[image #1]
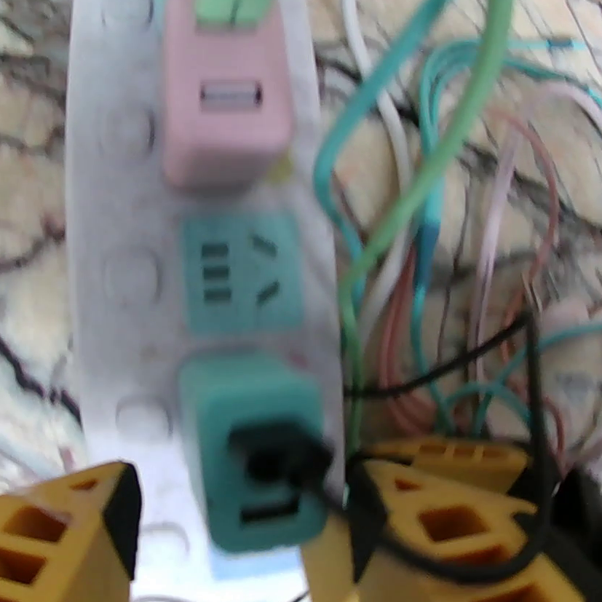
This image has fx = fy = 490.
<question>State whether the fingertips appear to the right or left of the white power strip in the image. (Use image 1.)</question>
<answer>Right</answer>
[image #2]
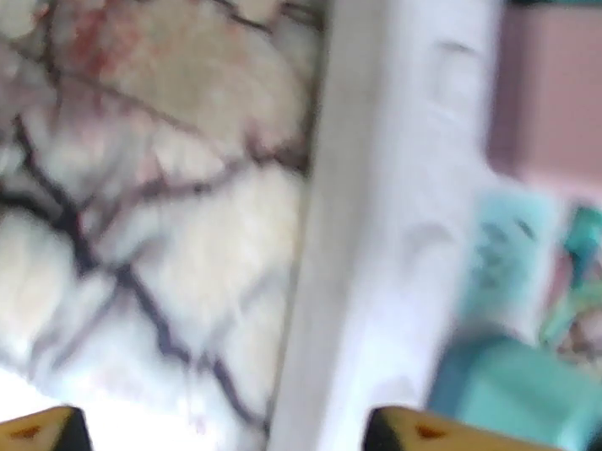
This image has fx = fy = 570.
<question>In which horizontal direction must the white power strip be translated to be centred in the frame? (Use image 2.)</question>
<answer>Left</answer>
